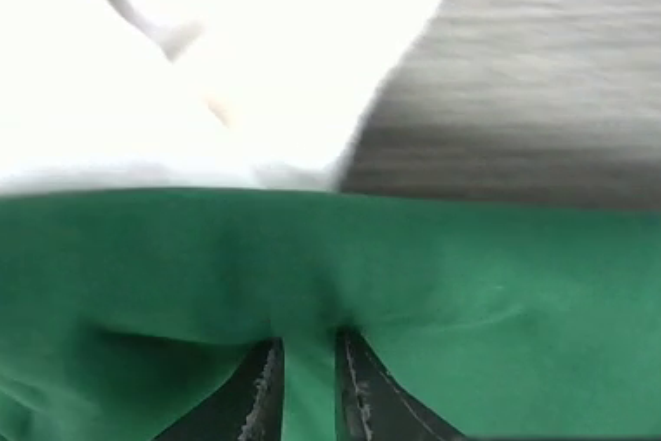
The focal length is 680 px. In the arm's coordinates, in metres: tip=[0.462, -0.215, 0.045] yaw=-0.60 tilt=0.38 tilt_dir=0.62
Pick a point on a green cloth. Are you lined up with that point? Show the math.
Green cloth: at (96, 309)
Spot straight below the gripper: (311, 334)
Gap right in the image ≈ -0.043 m
Gap up in the image ≈ 0.013 m
Image right, in the arm's axes = (cos(yaw), sin(yaw)) = (cos(-0.60), sin(-0.60)) = (0.825, -0.565)
Image up, in the arm's axes = (-sin(yaw), cos(yaw)) = (0.565, 0.825)
Move = gap right × image right + gap up × image up = -0.043 × (0.825, -0.565) + 0.013 × (0.565, 0.825) = (-0.028, 0.035) m
New position = tip + move = (0.462, -0.215) + (-0.028, 0.035) = (0.434, -0.180) m
Distance to move = √((-0.028)² + 0.035²) = 0.045 m
Lined up (within 0.02 m)? 0.045 ≥ 0.02, so no
